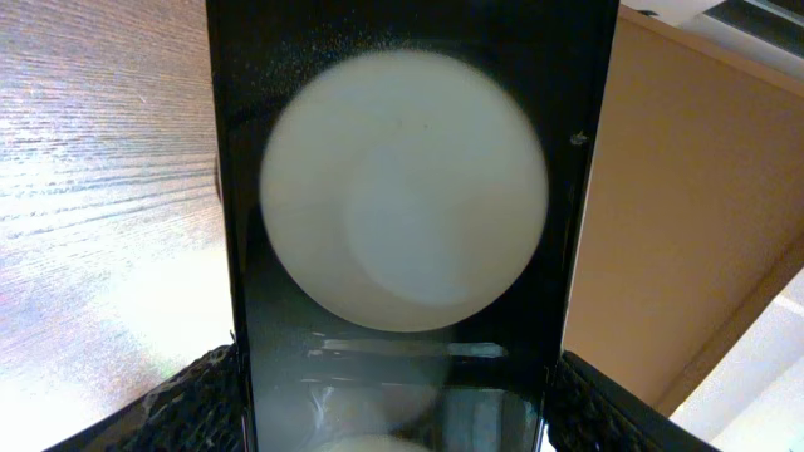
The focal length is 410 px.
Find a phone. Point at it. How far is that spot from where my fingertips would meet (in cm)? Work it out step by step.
Where the fingertips would meet: pixel (398, 371), depth ≈ 9.5 cm
Phone: pixel (403, 106), depth ≈ 7.1 cm
Forward = object depth − fingertip depth = 7.1 − 9.5 = -2.4 cm
Right of the fingertips ≈ 0.1 cm
Down from the fingertips ≈ -5.5 cm
Total distance = √(forward² + right² + down²) = √((-2.4)² + 0.1² + (-5.5)²) = 6.0 cm
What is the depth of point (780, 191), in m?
0.78
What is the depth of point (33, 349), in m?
0.22
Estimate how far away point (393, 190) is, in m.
0.07
